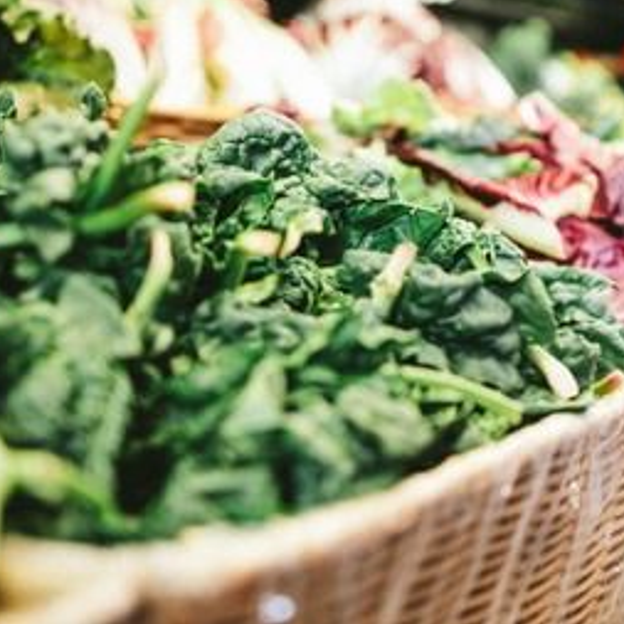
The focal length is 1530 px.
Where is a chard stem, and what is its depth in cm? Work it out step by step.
Position in the image: (462, 390)
Edges: (395, 366), (524, 413)
Apparent size = sqrt((524 - 395)^2 + (413 - 366)^2) = 137 px
Physical size: about 5.5 cm
Depth = focal length * physical size / apparent size = 1530 * 5.5 / 137 = 61.4 cm
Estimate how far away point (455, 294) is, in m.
0.658
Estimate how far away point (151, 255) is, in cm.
60.2
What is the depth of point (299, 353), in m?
0.591
